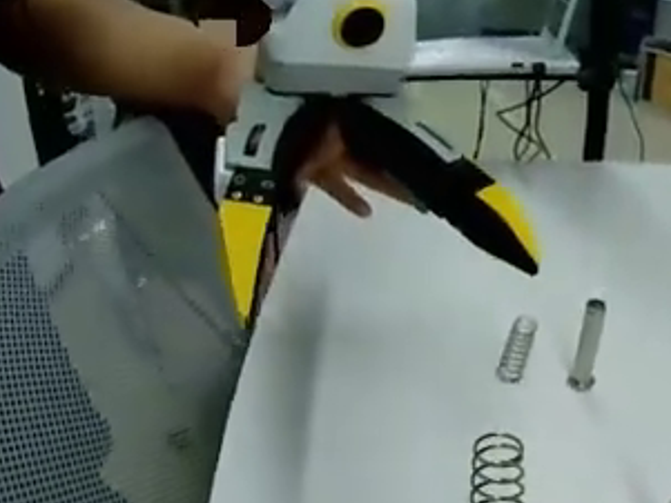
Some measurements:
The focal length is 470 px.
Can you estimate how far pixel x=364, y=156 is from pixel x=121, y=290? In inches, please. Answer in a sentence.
The distance is about 6.6 inches.
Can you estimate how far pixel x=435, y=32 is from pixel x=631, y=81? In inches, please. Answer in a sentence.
The distance is about 92.4 inches.
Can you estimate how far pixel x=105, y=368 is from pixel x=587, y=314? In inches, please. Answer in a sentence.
The distance is about 10.6 inches.
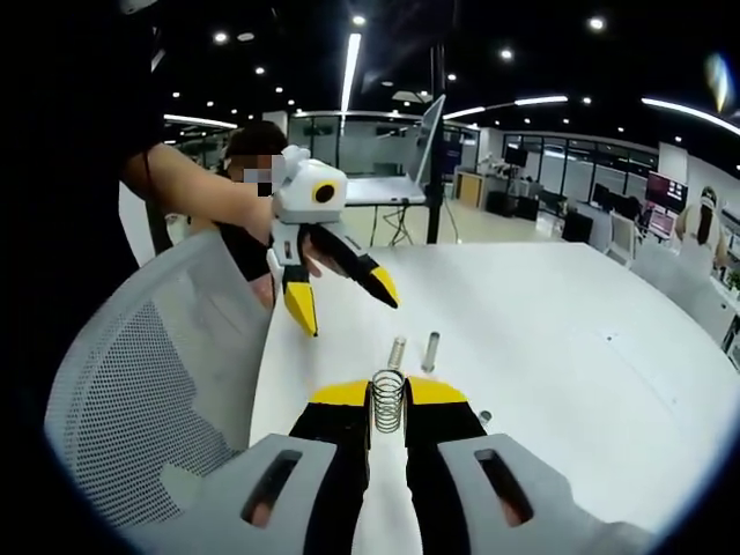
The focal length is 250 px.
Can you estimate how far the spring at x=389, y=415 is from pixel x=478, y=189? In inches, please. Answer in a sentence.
The distance is about 206.7 inches.
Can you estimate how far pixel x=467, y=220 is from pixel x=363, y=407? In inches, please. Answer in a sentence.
The distance is about 170.6 inches.
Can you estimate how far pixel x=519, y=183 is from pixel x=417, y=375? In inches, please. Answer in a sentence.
The distance is about 215.3 inches.
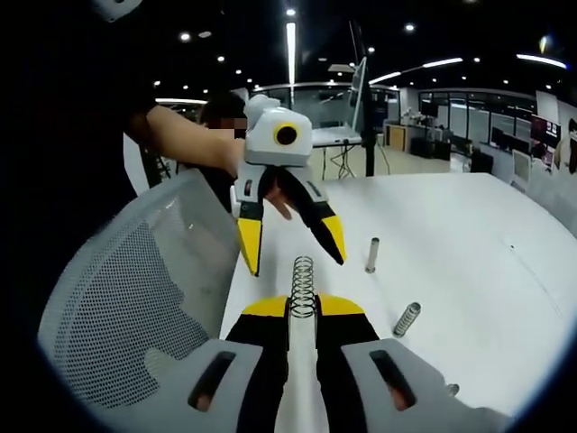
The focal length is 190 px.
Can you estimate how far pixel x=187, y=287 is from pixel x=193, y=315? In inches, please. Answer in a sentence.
The distance is about 1.6 inches.
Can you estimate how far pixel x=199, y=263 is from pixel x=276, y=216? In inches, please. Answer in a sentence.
The distance is about 9.0 inches.
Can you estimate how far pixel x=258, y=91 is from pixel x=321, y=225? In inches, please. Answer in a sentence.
The distance is about 248.5 inches.
